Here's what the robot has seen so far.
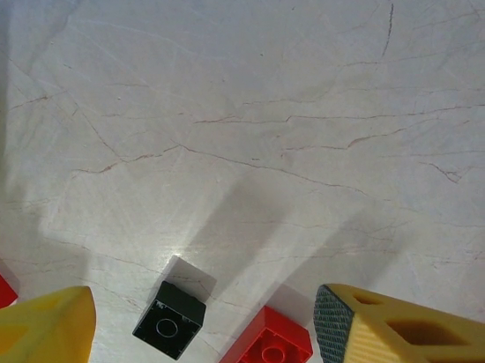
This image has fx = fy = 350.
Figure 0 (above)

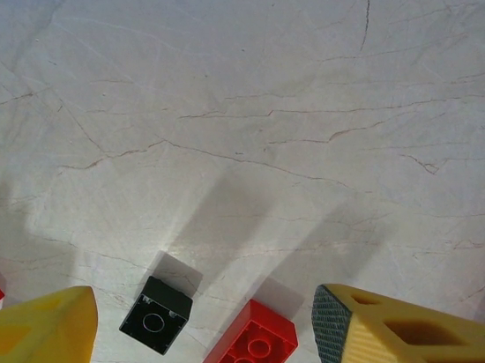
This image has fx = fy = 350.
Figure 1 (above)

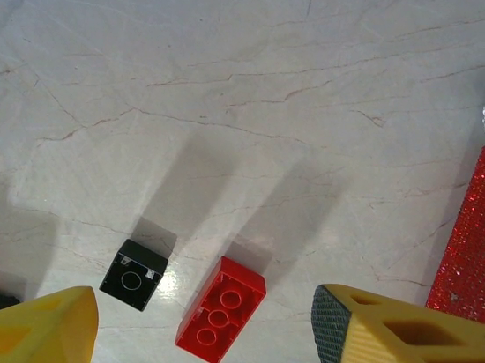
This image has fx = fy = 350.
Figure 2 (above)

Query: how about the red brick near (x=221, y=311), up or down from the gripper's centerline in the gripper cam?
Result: Down.
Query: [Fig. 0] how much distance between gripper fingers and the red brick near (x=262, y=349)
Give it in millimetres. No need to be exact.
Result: Approx. 131 millimeters.
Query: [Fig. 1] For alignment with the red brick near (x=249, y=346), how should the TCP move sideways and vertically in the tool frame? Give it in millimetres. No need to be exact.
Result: Right by 27 millimeters, down by 106 millimeters.
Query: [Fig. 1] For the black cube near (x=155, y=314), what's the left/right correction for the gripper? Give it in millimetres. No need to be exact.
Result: Left by 28 millimeters.
